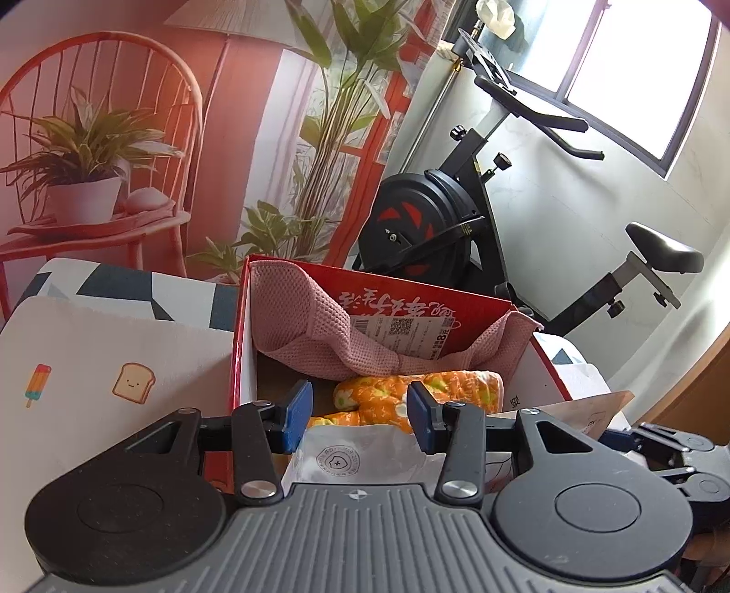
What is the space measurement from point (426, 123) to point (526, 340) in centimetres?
117.2

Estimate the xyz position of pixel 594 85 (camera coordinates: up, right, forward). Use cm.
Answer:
(86.8, 91.6, 86.7)

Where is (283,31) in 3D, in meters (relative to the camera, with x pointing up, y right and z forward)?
(0.481, -0.131, 0.435)

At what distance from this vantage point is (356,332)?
0.343m

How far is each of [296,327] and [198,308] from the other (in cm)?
18.0

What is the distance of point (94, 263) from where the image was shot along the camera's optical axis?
37.3 centimetres

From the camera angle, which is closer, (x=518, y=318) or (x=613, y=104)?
(x=518, y=318)

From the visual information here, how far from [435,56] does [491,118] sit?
45.4cm

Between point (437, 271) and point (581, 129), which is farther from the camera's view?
point (437, 271)

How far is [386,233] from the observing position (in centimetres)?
120.1

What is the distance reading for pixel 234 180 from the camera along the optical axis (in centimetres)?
61.2

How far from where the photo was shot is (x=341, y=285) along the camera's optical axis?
320 millimetres

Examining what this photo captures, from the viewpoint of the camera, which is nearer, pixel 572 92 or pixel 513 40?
pixel 572 92

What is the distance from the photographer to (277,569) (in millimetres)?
40

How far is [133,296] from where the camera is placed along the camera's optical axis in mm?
361

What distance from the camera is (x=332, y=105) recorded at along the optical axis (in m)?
0.617

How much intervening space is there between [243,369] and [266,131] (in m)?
0.537

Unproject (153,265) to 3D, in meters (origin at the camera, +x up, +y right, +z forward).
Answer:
(0.089, -0.424, 0.609)

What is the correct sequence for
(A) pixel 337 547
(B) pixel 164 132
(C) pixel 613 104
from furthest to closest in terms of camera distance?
1. (C) pixel 613 104
2. (B) pixel 164 132
3. (A) pixel 337 547

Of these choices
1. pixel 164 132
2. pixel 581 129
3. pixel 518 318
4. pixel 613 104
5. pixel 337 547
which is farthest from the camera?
pixel 613 104

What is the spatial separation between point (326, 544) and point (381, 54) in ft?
2.605

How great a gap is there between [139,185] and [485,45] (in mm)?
1495

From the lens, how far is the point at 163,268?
2.073 ft
